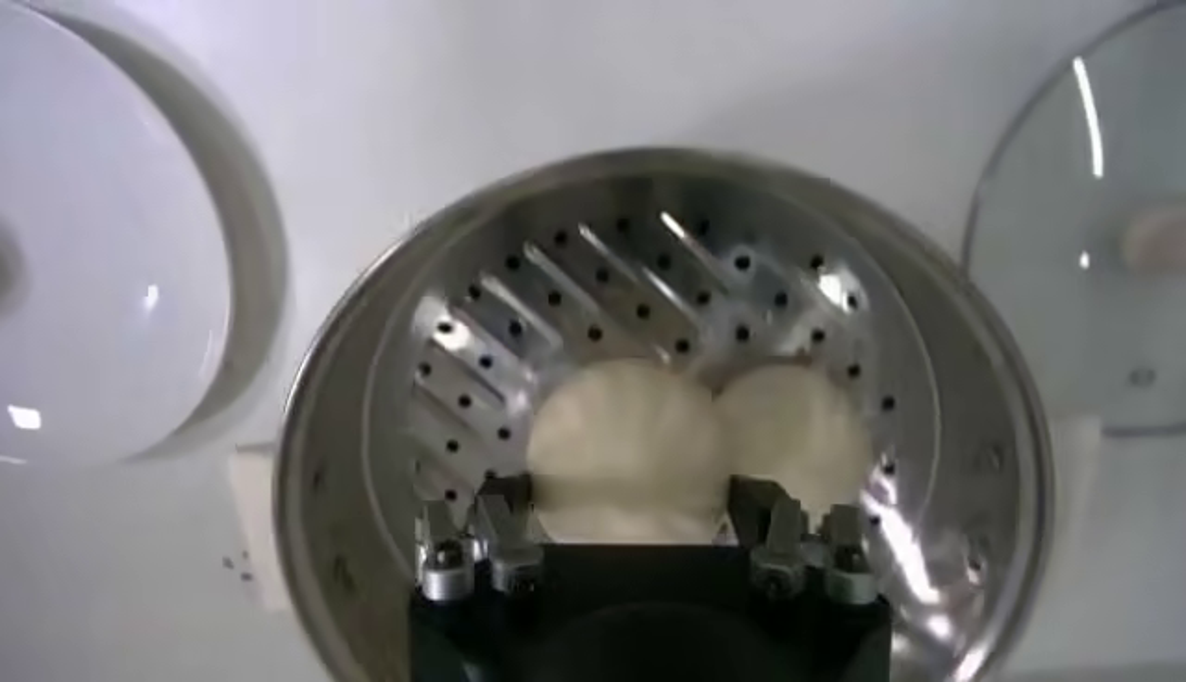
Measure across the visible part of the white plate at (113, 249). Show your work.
Physical size ≈ 27.9 cm
Opposite edges: (115, 67), (115, 456)
Size in the image = 456 − 67 = 389 px
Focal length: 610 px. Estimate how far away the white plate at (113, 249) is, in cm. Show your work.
Distance from the camera = focal length × physical size / size in the image = 610 × 27.9 / 389 = 43.8 cm
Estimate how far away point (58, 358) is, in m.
0.450
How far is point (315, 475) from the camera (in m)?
0.256
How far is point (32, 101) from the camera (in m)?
0.393
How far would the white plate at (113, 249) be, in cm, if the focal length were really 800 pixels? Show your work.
Distance from the camera = focal length × physical size / size in the image = 800 × 27.9 / 389 = 57.4 cm
